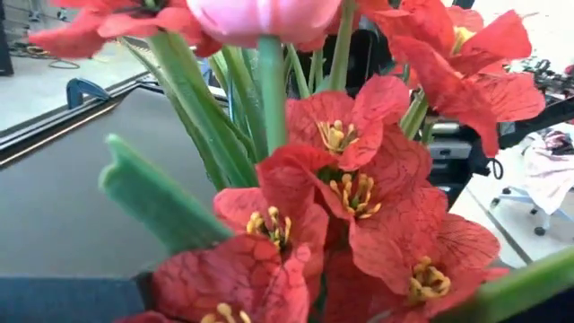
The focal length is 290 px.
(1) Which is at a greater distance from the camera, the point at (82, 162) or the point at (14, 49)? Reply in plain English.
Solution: Between the point at (82, 162) and the point at (14, 49), the more distant from the lens is the point at (14, 49).
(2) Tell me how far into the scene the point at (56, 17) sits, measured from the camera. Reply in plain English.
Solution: The point at (56, 17) sits 13.9 ft from the camera.
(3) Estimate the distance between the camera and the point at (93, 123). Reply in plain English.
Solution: The point at (93, 123) has a depth from the camera of 1.9 ft.
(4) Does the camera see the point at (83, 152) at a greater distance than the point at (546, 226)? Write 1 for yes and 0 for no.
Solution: 0
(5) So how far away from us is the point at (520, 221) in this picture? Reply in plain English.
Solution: The point at (520, 221) appears at a camera distance of 8.2 ft.
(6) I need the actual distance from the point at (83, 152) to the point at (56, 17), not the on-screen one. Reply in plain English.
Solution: The segment joining the point at (83, 152) and the point at (56, 17) has a length of 17.3 ft.
